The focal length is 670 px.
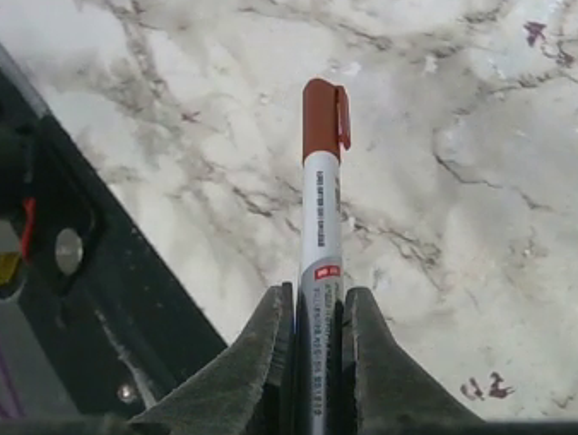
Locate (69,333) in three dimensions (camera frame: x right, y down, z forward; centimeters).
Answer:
(-14.2, 7.5, 45.0)

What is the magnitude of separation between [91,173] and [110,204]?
0.096 ft

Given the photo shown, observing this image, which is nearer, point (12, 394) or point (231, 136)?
point (231, 136)

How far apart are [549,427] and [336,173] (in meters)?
0.150

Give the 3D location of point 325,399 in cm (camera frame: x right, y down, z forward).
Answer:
(0.7, 3.2, 11.9)

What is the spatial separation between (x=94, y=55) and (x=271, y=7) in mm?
157

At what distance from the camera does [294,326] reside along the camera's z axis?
12.4 centimetres

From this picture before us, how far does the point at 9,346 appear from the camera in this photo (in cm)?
50.4

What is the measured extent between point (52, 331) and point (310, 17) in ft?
0.915

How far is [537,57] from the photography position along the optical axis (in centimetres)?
24.4

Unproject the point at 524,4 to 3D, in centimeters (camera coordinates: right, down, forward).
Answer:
(9.0, -8.1, 24.8)

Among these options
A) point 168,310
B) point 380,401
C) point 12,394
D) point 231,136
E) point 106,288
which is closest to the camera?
point 380,401

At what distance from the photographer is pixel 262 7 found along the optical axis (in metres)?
0.343

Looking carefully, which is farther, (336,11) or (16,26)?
(16,26)

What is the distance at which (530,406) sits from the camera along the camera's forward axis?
24.2 cm

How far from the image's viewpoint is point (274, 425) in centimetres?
9.0

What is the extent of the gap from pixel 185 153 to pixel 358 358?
294 millimetres

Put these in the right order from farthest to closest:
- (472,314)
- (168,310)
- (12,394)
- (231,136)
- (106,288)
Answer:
(12,394), (106,288), (168,310), (231,136), (472,314)

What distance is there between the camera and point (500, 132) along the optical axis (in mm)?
253

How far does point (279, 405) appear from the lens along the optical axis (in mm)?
93

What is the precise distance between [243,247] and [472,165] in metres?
0.134

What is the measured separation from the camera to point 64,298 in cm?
45.5

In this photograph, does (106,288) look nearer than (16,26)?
Yes
